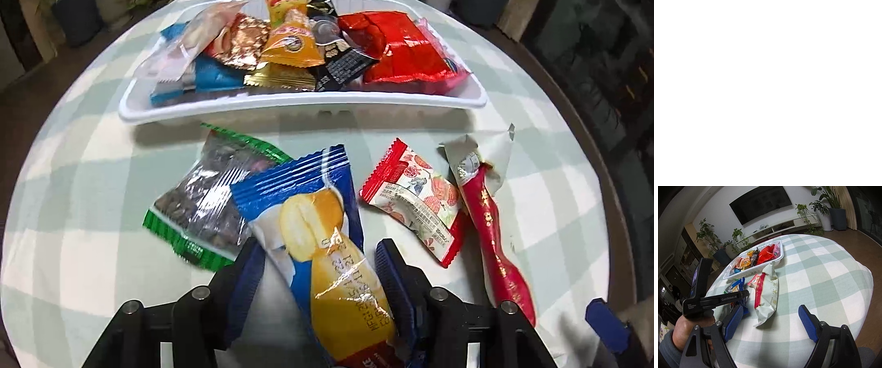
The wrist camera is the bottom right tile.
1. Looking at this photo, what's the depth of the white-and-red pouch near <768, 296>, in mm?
179mm
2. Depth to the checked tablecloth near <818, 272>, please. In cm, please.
18.1cm
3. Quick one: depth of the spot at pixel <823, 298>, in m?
0.139m
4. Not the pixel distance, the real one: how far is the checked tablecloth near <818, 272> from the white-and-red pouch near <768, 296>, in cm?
13.2cm
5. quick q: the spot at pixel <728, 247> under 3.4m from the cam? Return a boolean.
true
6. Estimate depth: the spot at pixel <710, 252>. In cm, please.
220.8cm
